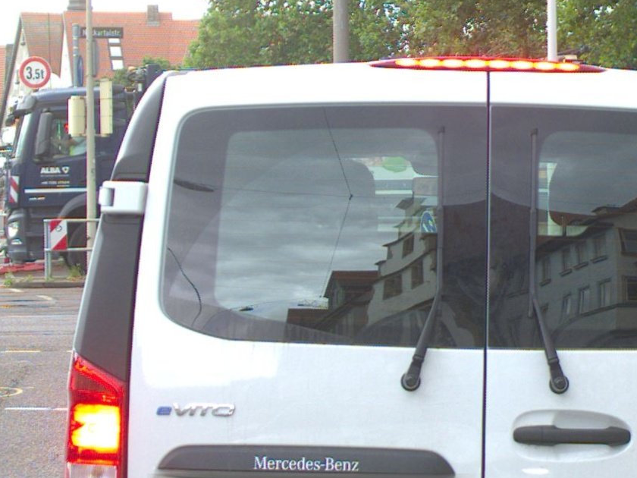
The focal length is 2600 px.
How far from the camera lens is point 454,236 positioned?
541cm

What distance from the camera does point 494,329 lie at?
5.38m

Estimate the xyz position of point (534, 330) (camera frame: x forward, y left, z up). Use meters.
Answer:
(5.40, -0.45, -0.19)

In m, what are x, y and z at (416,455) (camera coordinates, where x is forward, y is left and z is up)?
(5.44, -0.21, -0.45)

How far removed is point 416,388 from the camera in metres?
5.42

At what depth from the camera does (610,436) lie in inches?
213

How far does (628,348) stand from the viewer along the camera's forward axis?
5.36 metres

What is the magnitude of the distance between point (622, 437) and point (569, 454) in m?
0.14

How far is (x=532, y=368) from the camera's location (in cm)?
536

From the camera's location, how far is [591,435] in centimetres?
541

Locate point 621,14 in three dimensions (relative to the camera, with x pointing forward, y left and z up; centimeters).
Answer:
(5211, -610, 448)

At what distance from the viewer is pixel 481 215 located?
5.50 meters

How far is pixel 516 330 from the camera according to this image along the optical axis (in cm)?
545
